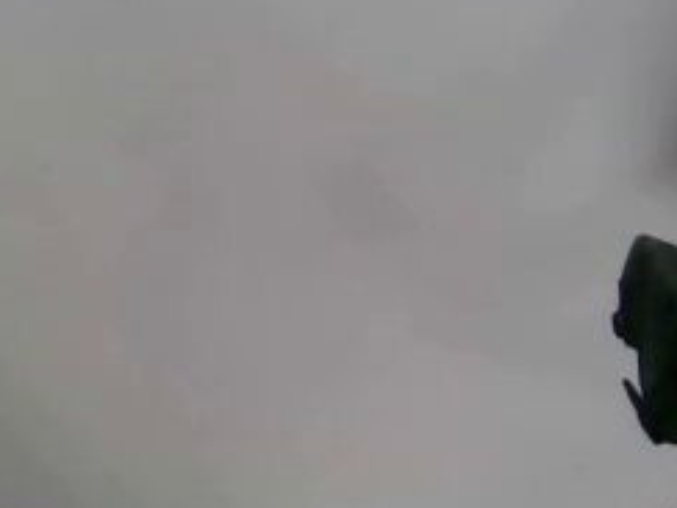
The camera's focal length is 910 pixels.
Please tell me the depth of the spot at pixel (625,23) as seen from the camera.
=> 21.8 cm
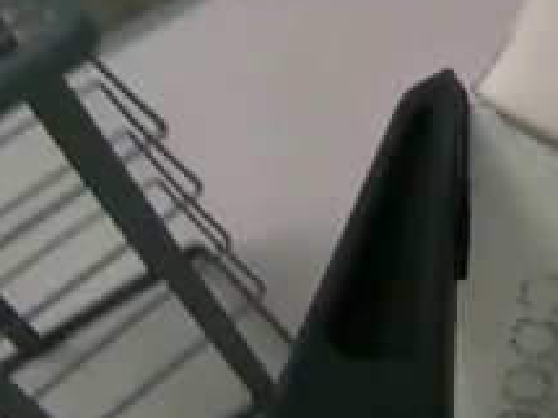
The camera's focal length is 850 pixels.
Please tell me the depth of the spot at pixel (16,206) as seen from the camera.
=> 57.5 cm
